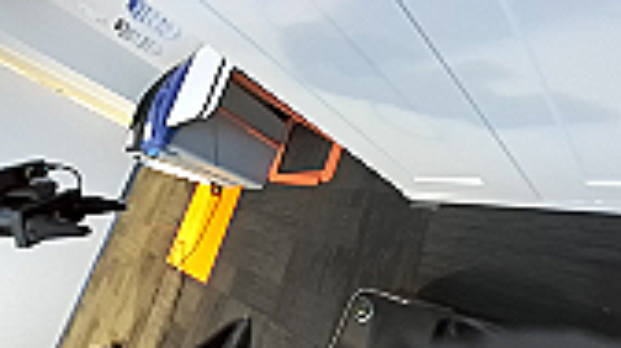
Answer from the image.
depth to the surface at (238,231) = 1.94 meters.
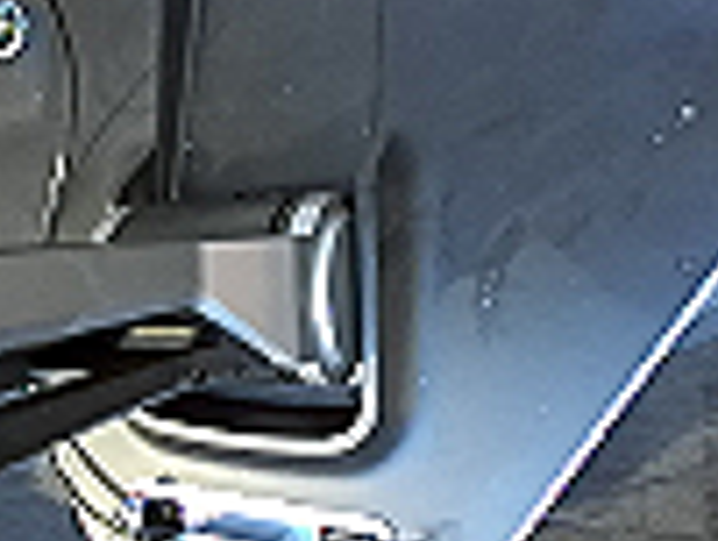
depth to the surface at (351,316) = 0.43 meters.
